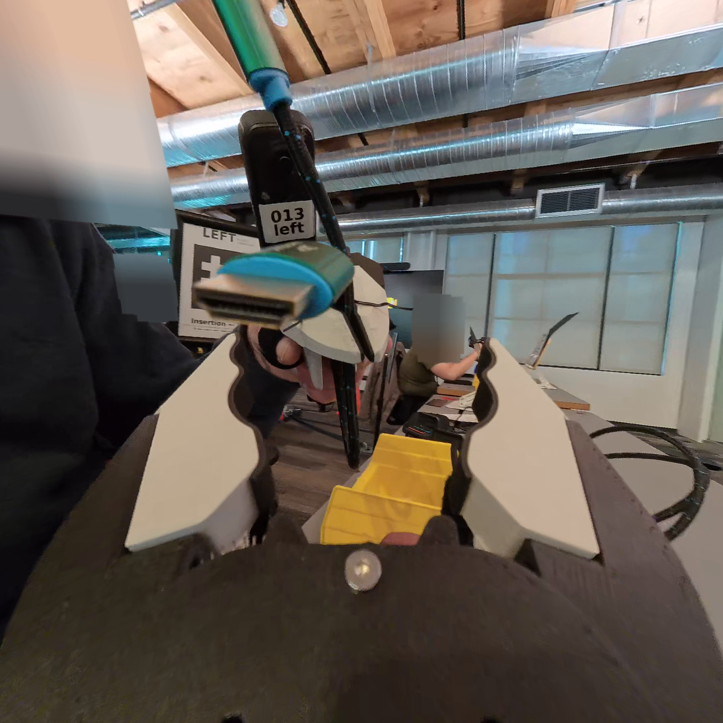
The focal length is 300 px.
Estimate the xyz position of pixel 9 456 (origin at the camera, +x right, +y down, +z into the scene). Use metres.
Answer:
(-0.285, 0.077, 0.245)

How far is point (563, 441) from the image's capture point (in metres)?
0.08

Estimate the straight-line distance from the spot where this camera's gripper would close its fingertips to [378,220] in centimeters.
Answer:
495.2

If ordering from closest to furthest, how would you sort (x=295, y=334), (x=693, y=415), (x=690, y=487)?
(x=295, y=334) → (x=690, y=487) → (x=693, y=415)

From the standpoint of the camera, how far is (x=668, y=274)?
406.6 centimetres

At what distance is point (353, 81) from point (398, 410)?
2.58m

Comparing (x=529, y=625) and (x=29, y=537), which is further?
(x=29, y=537)

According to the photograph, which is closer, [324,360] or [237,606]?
[237,606]

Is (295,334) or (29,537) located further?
(29,537)

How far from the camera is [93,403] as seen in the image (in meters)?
0.32

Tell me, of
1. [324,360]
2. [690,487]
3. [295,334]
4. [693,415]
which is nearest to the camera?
[295,334]

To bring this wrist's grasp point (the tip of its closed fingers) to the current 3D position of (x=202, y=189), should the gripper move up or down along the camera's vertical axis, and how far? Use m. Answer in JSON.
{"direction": "up", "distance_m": 2.196}

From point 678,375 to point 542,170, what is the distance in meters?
3.22

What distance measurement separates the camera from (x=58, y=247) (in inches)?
12.40

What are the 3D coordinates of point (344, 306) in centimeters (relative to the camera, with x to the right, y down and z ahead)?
(-0.8, -2.6, 14.3)

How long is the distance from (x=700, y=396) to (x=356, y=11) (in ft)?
17.49

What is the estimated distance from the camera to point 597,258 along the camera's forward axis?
170.72 inches

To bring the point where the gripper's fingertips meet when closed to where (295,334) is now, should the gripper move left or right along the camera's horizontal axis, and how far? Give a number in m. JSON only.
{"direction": "left", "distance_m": 0.033}

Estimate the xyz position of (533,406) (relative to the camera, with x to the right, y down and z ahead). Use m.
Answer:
(0.051, 0.013, 0.089)

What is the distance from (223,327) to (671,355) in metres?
5.55

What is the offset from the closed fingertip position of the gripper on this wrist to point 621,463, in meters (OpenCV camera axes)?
(0.673, 0.278, 0.632)

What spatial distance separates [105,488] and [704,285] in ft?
18.97

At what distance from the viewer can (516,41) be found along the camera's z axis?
6.510ft

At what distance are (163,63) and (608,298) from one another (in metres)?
5.86

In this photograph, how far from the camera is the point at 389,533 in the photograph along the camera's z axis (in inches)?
12.22

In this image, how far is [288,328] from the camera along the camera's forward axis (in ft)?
0.50

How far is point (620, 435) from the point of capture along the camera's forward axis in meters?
1.07
